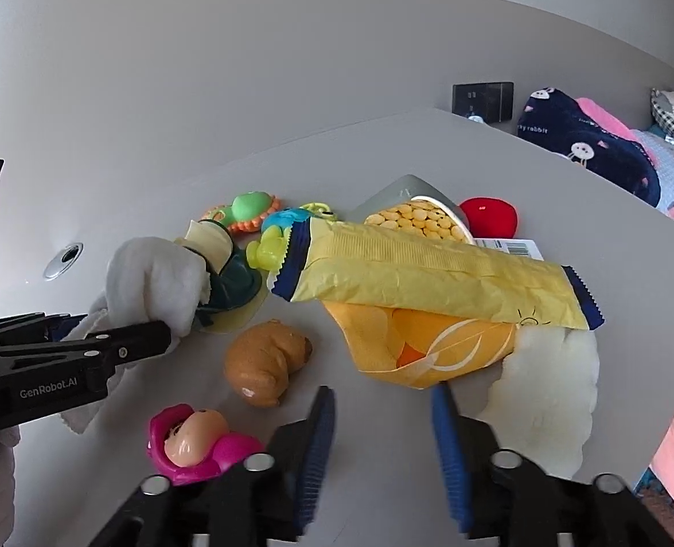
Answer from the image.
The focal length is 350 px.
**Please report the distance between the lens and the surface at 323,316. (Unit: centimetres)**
21.4cm

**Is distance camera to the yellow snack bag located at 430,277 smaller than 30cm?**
yes

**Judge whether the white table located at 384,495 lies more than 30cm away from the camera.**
no

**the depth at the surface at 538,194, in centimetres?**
29.9cm

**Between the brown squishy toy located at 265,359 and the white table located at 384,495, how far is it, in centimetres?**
8.3cm

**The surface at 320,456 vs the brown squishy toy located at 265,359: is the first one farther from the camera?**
no

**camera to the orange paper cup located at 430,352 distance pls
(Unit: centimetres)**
14.6cm

